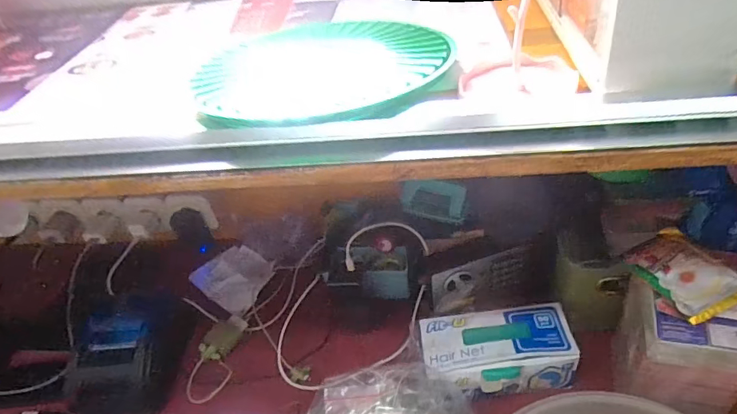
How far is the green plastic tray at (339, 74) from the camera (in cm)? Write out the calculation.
Opposite edges: (191, 86), (456, 59)
Physical size: about 24.9 cm
Apparent size = sqrt((456 - 191)^2 + (86 - 59)^2) = 266 px
Focal length: about 460 px
Depth = focal length * physical size / apparent size = 460 * 24.9 / 266 = 43.1 cm
